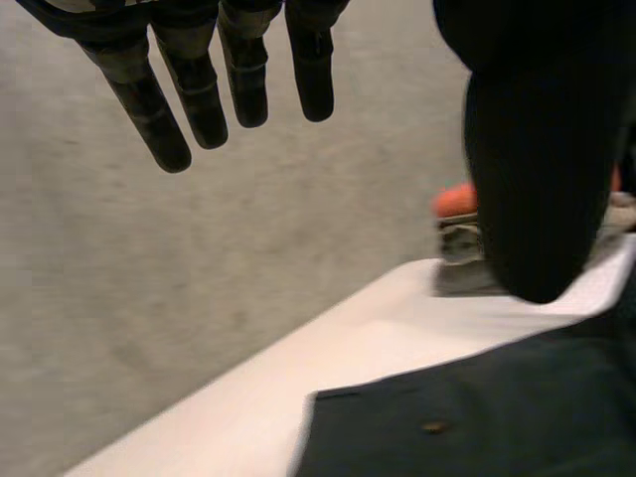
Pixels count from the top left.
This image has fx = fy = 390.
Measured in 3D, the distance from the dark cloth located at (497,422) to the surface at (280,79) is 727 mm.
The distance between the lens and the dark cloth located at (497,422) is 289 mm.
The distance from the camera to the surface at (61,447) comes out to 520 mm.
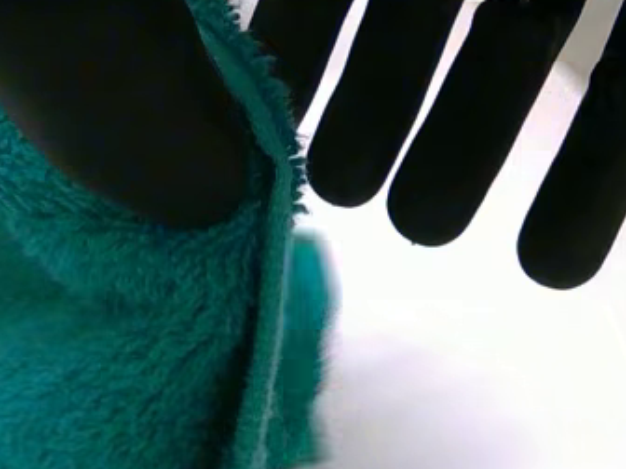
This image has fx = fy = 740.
Measured in 3D, the distance from the surface at (571,425) to the surface at (598,462) is 21 mm.
The distance between the lens and the surface at (345,233) is 377 mm.
The distance from the camera to the surface at (394,108) comes out to 138 mm.
